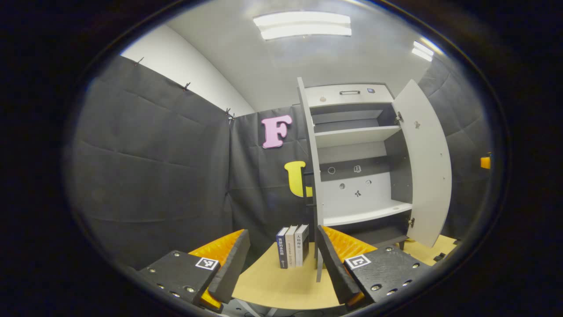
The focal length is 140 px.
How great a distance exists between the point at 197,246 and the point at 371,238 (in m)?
1.195

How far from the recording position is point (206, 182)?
1.039 meters

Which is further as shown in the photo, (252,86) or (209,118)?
(252,86)

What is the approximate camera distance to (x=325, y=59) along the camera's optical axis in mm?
1405

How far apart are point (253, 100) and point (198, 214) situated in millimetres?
2397

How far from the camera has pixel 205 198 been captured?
0.987 m

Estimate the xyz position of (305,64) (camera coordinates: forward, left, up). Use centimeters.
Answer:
(155.5, -36.4, 157.4)

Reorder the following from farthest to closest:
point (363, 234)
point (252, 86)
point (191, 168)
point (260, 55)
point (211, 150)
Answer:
point (252, 86) → point (260, 55) → point (211, 150) → point (191, 168) → point (363, 234)

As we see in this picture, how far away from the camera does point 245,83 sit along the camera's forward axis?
1983 mm

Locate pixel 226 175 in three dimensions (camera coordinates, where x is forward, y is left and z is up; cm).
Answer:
(108.0, 44.3, -13.9)

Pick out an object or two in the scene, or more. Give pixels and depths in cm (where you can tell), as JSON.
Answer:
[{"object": "bench", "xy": [281, 281]}, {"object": "shoe cabinet", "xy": [352, 145], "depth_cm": 77.6}]

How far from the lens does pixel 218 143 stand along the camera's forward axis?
3.798 feet

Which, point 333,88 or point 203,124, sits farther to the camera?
point 203,124

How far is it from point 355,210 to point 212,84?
83.48 inches

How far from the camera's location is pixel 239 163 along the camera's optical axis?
1.090m

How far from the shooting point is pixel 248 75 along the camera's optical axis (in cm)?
179.5

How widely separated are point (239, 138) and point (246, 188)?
478 mm

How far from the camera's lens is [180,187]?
0.798m
